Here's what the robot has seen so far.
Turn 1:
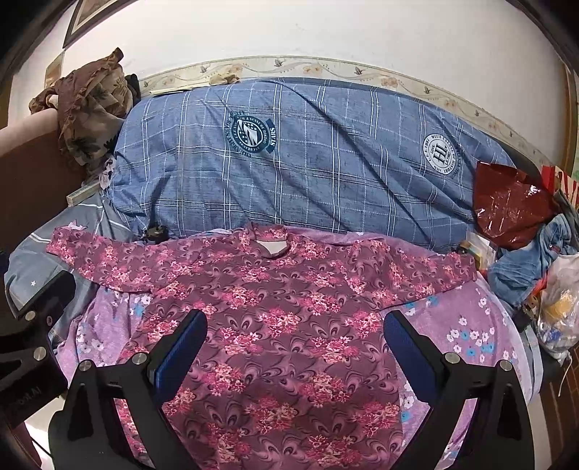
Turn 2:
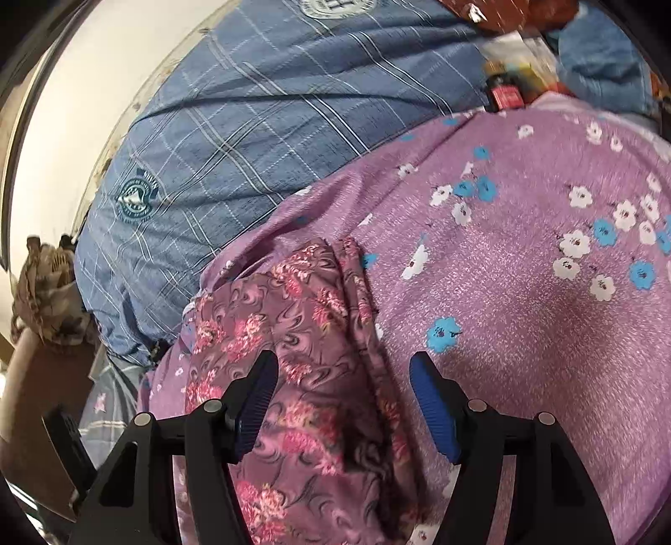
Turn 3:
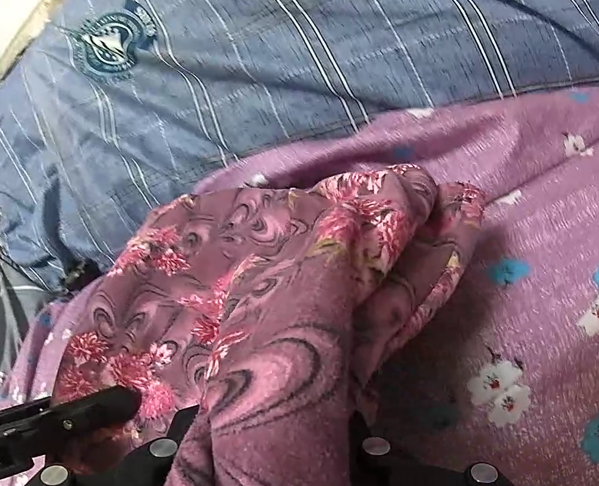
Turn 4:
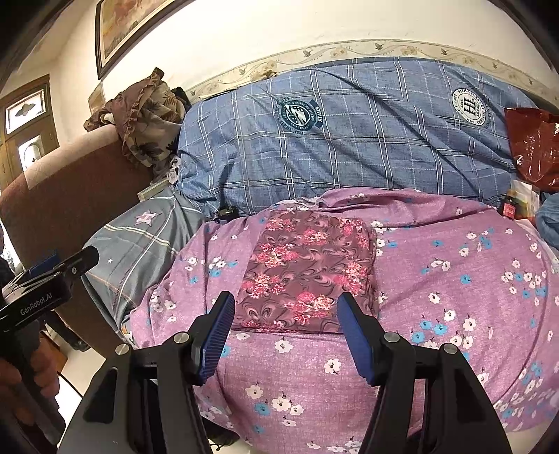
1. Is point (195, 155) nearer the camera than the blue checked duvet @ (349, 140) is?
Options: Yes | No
No
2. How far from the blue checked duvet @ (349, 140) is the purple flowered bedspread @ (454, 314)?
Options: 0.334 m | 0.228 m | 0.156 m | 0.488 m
0.488 m
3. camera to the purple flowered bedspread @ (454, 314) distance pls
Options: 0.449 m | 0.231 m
0.231 m
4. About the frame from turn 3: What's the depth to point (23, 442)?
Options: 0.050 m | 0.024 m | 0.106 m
0.106 m
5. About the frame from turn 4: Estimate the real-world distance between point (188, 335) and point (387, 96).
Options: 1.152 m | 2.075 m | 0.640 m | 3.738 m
0.640 m
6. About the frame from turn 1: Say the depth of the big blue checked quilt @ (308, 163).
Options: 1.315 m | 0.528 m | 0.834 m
0.528 m
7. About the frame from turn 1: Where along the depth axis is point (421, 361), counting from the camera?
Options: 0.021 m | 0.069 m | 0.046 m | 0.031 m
0.069 m
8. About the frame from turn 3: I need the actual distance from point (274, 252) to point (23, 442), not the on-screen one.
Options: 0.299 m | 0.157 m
0.157 m
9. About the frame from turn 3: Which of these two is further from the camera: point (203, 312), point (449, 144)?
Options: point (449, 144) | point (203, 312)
point (449, 144)
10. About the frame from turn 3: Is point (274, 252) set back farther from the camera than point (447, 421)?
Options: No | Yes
Yes
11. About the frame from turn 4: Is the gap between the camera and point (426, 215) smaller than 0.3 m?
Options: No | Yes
No
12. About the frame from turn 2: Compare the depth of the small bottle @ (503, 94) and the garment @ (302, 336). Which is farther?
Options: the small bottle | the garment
the small bottle
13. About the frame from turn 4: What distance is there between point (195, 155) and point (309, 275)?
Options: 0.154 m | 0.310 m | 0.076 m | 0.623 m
0.623 m
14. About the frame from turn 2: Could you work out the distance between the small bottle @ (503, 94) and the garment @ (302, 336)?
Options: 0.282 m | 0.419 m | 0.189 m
0.419 m
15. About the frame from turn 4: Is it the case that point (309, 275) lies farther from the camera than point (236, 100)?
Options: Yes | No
No
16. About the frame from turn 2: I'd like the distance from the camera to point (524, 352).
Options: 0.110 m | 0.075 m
0.110 m
